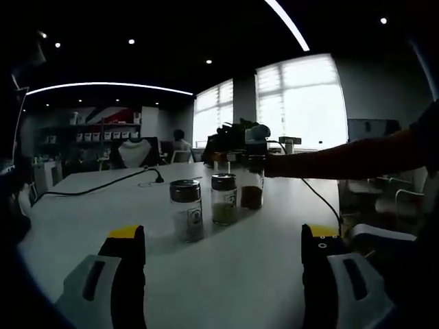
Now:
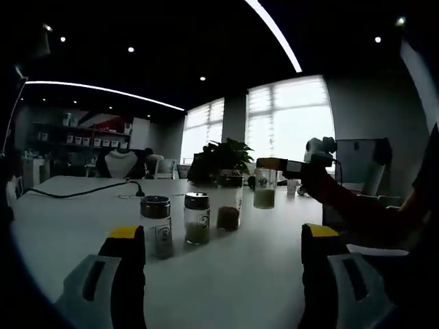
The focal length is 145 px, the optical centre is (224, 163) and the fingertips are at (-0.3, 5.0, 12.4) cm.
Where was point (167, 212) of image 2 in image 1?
[197, 195]
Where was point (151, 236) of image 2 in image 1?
[182, 220]
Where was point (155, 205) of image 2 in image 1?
[185, 189]
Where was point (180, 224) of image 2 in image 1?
[207, 206]
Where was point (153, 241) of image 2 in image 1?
[184, 225]
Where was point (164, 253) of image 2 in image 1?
[195, 236]
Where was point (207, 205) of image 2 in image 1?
[234, 185]
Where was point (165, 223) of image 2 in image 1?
[196, 206]
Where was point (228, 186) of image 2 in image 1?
[250, 166]
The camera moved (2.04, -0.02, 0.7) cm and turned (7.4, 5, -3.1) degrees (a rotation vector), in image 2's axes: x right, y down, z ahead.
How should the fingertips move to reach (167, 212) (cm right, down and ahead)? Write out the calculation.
In image 1: (197, 195)
Lens distortion: too large to triangulate
Estimated depth ≈ 17.4 cm
Right of the camera ≈ -7.6 cm
Down from the camera ≈ 6.5 cm
From the fingertips = (right, down, depth) - fingertips = (-7.6, 6.5, 17.4) - (-0.3, 5.0, 12.4) = (-7.3, 1.5, 5.0) cm
Would closing now pinch that exact spot? no
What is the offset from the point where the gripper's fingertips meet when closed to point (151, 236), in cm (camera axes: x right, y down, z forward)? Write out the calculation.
In image 1: (182, 220)
Lens distortion: too large to triangulate
Estimated depth ≈ 15.8 cm
Right of the camera ≈ -9.7 cm
Down from the camera ≈ 9.6 cm
From the fingertips = (right, down, depth) - fingertips = (-9.7, 9.6, 15.8) - (-0.3, 5.0, 12.4) = (-9.4, 4.6, 3.4) cm
Would closing now pinch that exact spot? no
